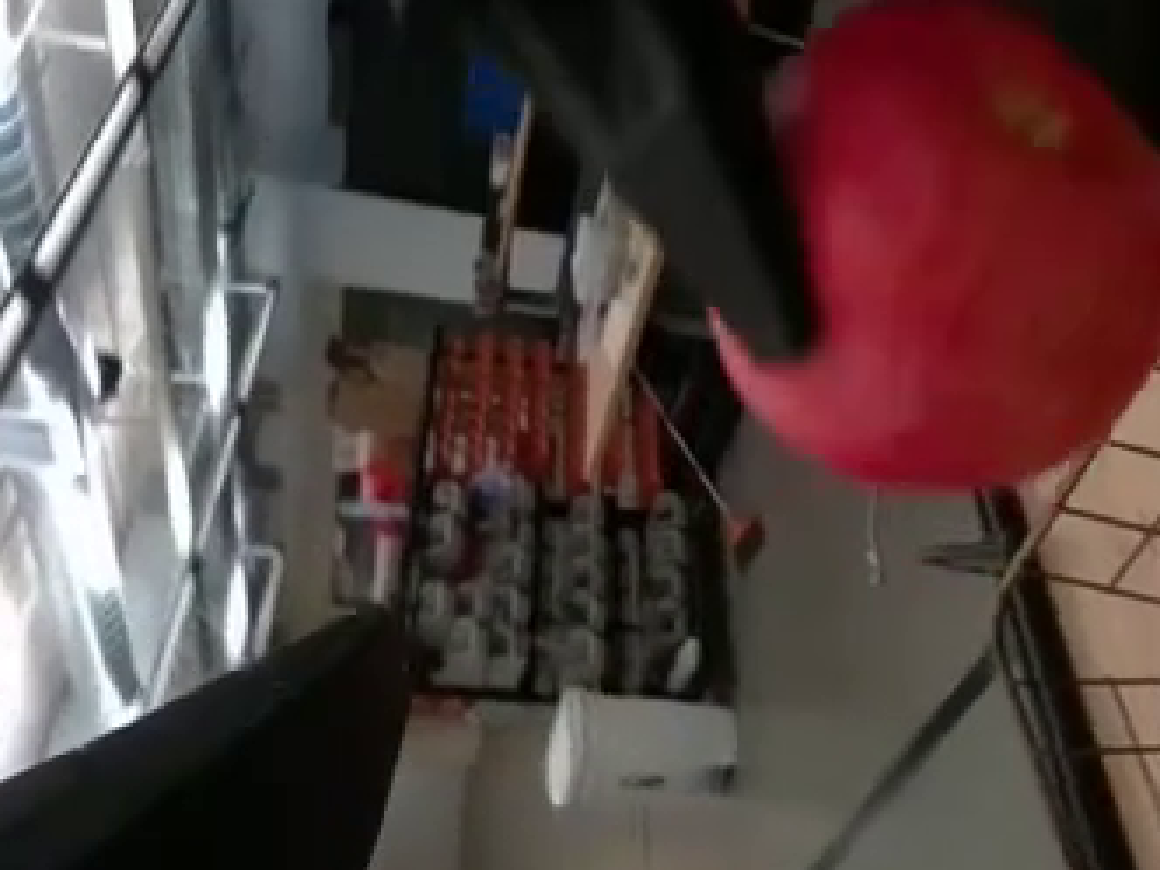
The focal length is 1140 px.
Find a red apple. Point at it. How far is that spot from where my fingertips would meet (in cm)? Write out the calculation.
Where the fingertips would meet: pixel (832, 669), depth ~ 11.0 cm
Red apple: pixel (980, 179), depth ~ 14.7 cm
Ahead = object depth - fingertip depth = 14.7 - 11.0 = 3.7 cm
Right of the fingertips ~ 2.3 cm
Down from the fingertips ~ -5.7 cm
Distance = sqrt(ahead**2 + right**2 + down**2) = sqrt(3.7**2 + 2.3**2 + (-5.7)**2) = 7.2 cm
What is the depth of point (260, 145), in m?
4.772
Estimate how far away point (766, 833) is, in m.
3.504
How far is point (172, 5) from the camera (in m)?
4.441
